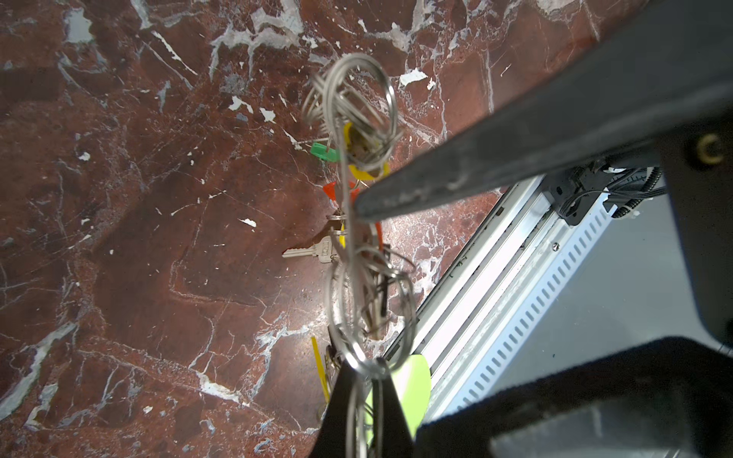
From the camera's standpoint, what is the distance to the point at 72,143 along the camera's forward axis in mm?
177

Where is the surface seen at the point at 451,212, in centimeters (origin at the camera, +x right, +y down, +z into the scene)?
(9.0, -1.5, 26.7)

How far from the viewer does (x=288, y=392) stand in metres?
0.243

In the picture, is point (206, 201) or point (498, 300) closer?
point (206, 201)

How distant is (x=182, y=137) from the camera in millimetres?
194

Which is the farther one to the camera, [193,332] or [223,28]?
[193,332]

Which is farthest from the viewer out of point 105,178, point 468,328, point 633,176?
point 633,176

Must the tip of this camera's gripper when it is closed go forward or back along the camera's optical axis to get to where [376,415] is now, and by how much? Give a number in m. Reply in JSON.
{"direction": "back", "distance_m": 0.024}

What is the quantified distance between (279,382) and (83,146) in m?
0.229

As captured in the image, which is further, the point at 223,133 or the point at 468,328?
the point at 468,328

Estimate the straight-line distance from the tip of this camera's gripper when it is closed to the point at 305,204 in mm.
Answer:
158

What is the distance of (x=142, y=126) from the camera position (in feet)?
0.612

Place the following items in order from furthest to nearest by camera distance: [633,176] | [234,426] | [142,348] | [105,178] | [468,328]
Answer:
[633,176] → [468,328] → [234,426] → [142,348] → [105,178]

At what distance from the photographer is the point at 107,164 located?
18.4cm

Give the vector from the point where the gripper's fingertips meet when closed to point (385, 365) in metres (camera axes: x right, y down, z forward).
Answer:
(0.008, -0.007, -0.006)

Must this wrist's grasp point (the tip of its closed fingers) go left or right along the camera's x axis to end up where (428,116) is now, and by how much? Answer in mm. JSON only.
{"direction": "right", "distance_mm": 62}

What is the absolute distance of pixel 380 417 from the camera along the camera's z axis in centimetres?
6.8

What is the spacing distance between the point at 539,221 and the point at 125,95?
0.405 meters

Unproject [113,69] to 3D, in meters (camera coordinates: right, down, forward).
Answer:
(-0.174, -0.103, 0.178)

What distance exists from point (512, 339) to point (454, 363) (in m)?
0.079

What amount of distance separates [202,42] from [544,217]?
372 millimetres

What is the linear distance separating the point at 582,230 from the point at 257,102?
0.384 meters

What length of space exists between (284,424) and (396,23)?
1.184ft

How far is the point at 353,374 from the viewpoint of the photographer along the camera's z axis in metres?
0.084

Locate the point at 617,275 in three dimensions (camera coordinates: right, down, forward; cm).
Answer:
(34.1, 6.0, 34.7)

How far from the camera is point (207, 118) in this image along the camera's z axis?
0.197 metres

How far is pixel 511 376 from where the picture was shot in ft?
1.037
